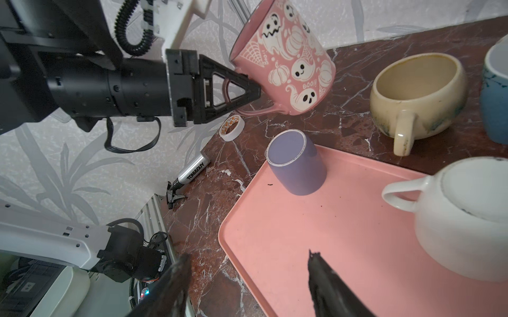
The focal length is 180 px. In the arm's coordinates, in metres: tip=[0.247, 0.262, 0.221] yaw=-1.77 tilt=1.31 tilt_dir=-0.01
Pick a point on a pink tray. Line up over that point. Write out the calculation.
Pink tray: pixel (329, 233)
Going straight down, the gripper lands at: (343, 309)
Error right in the image ~ 0.012 m (measured parallel to the ground, though from here the point appears left of the landing spot)
Error up in the image ~ 0.085 m
Image right, in the arm's axes = (cos(yaw), sin(yaw)) = (cos(-1.77), sin(-1.77)) = (-0.198, -0.980)
Image up, in the arm's axes = (-sin(yaw), cos(yaw)) = (0.980, -0.198)
Move = error right * image right + error up * image up = 0.012 * (-0.198, -0.980) + 0.085 * (0.980, -0.198) = (0.081, -0.029) m
Target = tip + move = (0.247, 0.262) + (0.081, -0.029) = (0.328, 0.233) m
Distance to move = sqrt(0.081**2 + (-0.029)**2) = 0.086 m
Lined up already (within 0.02 m)? 0.086 >= 0.02, so no
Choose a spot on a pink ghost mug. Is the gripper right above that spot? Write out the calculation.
Pink ghost mug: pixel (291, 68)
Going straight down, the gripper lands at: (343, 309)
Error right in the image ~ 0.059 m (measured parallel to the ground, though from here the point appears left of the landing spot)
Error up in the image ~ 0.180 m
Image right, in the arm's axes = (cos(yaw), sin(yaw)) = (cos(-1.77), sin(-1.77)) = (-0.198, -0.980)
Image up, in the arm's axes = (-sin(yaw), cos(yaw)) = (0.980, -0.198)
Move = error right * image right + error up * image up = 0.059 * (-0.198, -0.980) + 0.180 * (0.980, -0.198) = (0.165, -0.093) m
Target = tip + move = (0.247, 0.262) + (0.165, -0.093) = (0.412, 0.169) m
Distance to move = sqrt(0.165**2 + (-0.093)**2) = 0.189 m
Lined up (within 0.02 m)? 0.189 >= 0.02, so no
